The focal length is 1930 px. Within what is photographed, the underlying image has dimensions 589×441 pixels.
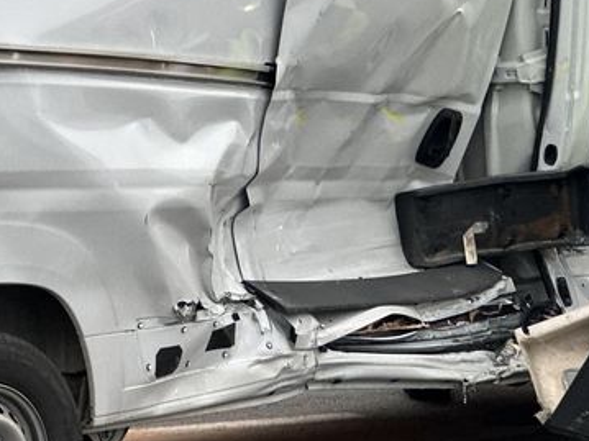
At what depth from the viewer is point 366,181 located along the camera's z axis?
708cm

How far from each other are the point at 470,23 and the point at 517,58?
39 centimetres

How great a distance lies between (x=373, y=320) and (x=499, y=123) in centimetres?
112

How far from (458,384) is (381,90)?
1.11 metres

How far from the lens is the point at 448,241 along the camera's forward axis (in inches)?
285

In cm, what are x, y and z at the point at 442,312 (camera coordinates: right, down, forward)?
(55, 34, 716)

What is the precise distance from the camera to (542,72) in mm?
7503

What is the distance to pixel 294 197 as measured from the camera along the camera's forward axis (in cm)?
682

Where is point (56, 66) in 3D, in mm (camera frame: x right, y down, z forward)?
(-718, -466, 5856)

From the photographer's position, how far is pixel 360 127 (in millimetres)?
6969

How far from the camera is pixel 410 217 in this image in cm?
714

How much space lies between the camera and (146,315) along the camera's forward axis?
6180 millimetres

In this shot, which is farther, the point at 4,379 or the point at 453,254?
the point at 453,254

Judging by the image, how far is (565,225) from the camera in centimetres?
747

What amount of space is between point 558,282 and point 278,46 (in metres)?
1.67

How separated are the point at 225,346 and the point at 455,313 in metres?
1.15

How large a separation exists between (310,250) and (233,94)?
2.34 feet

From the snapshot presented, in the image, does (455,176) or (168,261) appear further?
(455,176)

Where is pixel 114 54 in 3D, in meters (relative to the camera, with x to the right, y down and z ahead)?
(-0.56, -0.52, 6.03)

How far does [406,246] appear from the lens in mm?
7165
